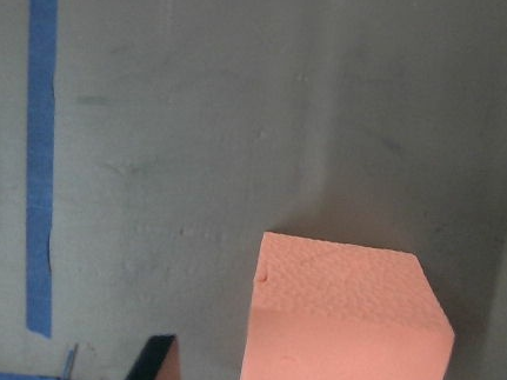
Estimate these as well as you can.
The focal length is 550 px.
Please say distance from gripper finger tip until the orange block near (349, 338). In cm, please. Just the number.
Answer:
0.8
